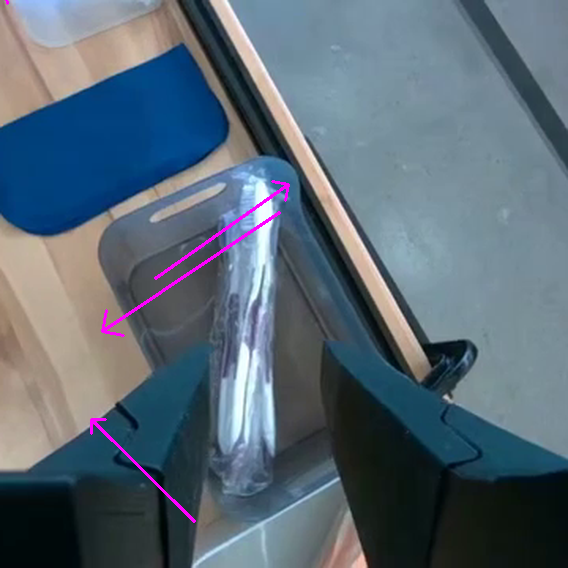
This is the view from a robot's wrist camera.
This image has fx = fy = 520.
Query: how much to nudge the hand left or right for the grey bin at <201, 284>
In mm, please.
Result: Left: 31mm.
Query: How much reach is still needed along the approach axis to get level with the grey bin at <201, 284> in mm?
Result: 267mm.
